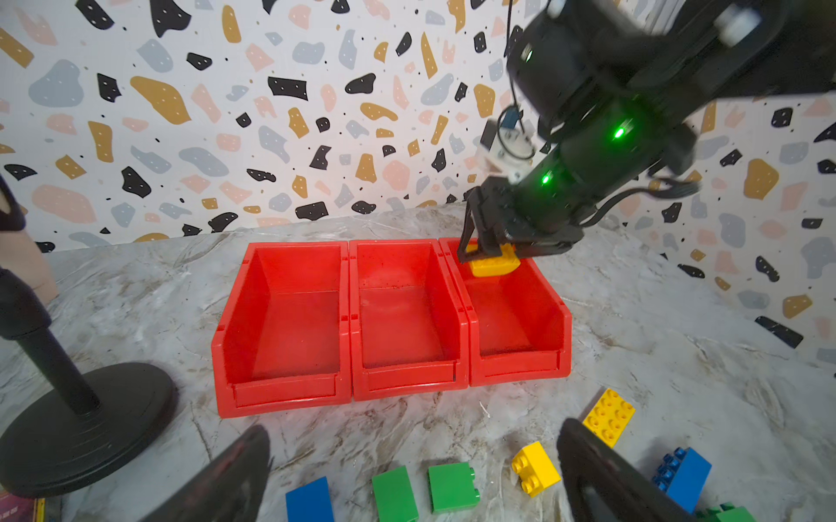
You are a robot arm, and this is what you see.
How far must the end effector travel sideways and vertically to aim directly at the yellow lego near column 532, row 464? Round it.
=> right by 11 cm and down by 17 cm
How far ahead, along the approach direction, is the yellow lego near column 532, row 464 from the gripper fingers? Round it.
=> about 10 cm
Compute the distance between the fingertips and the black stand near column 91, row 425. Round it.
=> about 32 cm
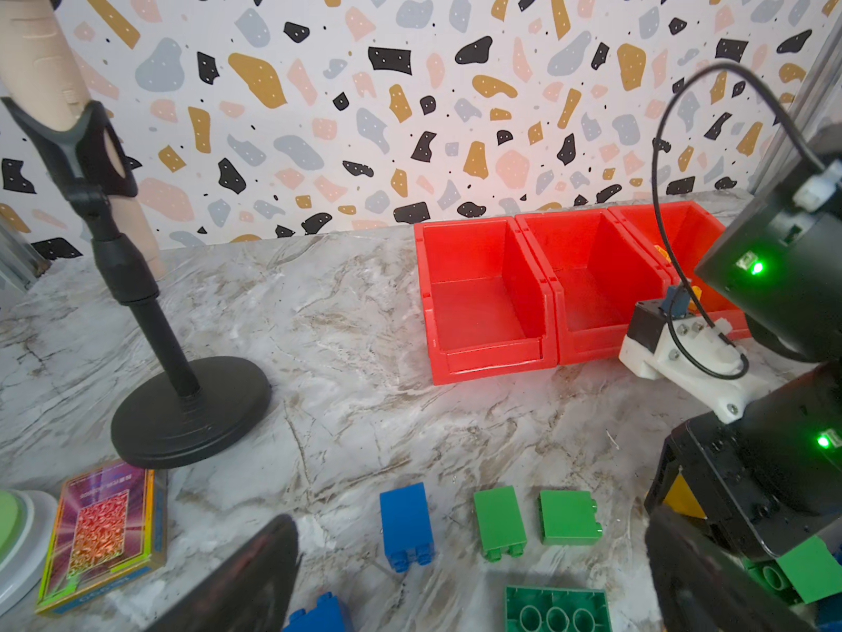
How far must the end effector travel sideways and vertically to aim directly at the blue lego near column 409, row 545? Round it.
=> left by 4 cm and down by 13 cm
How far ahead, along the approach direction, is the blue lego near column 409, row 545 from the gripper fingers? Round it.
=> about 9 cm
Compute the distance between the fingertips and the black stand near column 191, row 411. Round it.
=> about 30 cm
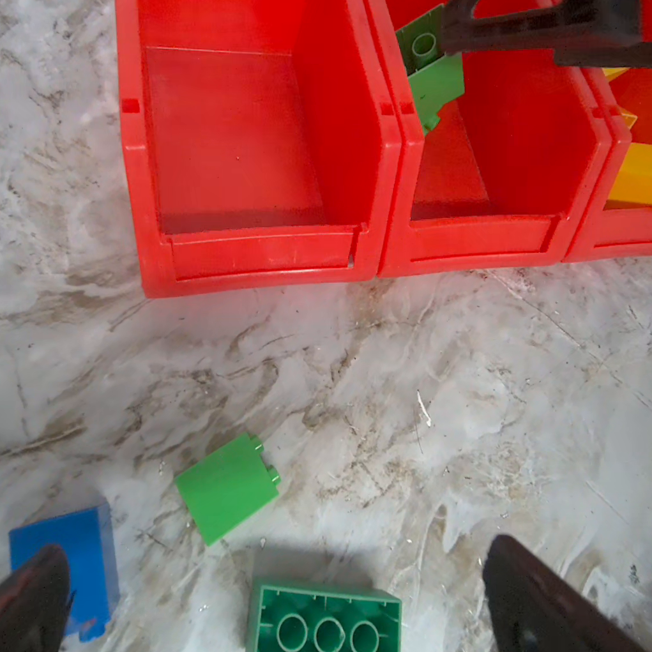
How far must the end effector travel sideways and vertically to aim directly at the long dark green lego near column 323, row 635? Round it.
=> right by 2 cm and down by 11 cm
How far ahead, along the approach direction, is the blue brick near column 80, row 531 from the gripper fingers? Round it.
=> about 5 cm
